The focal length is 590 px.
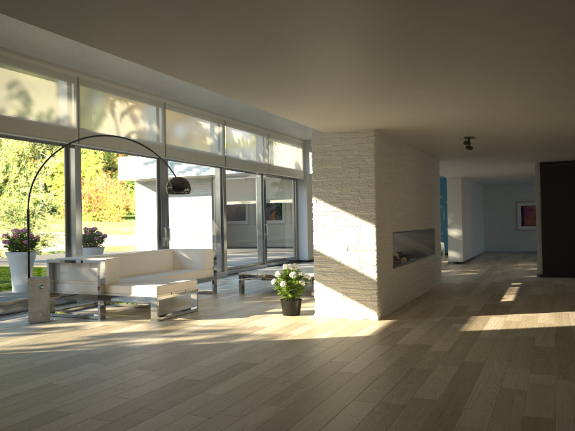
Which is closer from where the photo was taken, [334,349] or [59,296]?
[334,349]

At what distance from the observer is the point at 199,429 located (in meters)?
2.91

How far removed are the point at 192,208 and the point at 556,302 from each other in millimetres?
5971

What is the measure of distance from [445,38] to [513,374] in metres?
2.20

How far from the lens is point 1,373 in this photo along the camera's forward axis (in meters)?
4.11

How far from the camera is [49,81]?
7281 millimetres

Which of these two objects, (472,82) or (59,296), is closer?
(472,82)

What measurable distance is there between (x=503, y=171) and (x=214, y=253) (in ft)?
21.0

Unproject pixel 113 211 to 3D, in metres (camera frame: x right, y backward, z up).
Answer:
(-2.49, -8.38, 0.06)

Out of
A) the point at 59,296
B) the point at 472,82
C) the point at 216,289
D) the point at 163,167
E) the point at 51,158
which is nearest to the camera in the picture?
the point at 472,82

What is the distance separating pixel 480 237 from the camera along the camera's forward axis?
16.2 m

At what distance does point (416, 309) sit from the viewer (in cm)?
660

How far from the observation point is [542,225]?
389 inches

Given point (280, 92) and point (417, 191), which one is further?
point (417, 191)

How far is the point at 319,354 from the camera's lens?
4494mm

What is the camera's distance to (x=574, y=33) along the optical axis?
298 cm

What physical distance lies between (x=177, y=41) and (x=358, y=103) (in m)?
2.03

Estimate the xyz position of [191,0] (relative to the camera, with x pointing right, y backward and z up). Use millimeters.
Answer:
(-401, -2455, 899)

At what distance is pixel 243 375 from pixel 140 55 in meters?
2.13

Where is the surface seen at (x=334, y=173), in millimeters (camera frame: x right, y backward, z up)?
(492, -6137, 436)

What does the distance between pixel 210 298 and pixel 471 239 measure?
8.49 m

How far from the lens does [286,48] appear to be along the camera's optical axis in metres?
3.15

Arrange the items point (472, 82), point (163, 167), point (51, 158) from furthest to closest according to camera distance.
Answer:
point (163, 167)
point (51, 158)
point (472, 82)
